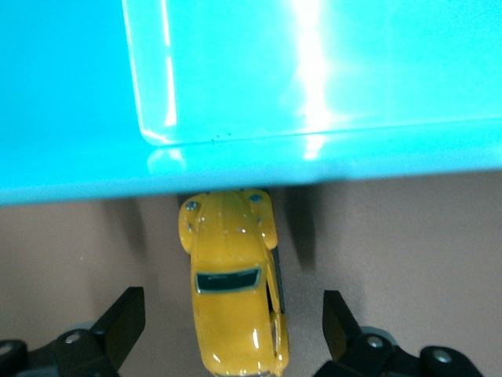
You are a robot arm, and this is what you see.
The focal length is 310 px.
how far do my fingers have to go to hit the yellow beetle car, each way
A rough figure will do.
The move is 1 millimeter to the left, 48 millimeters up and 21 millimeters back.

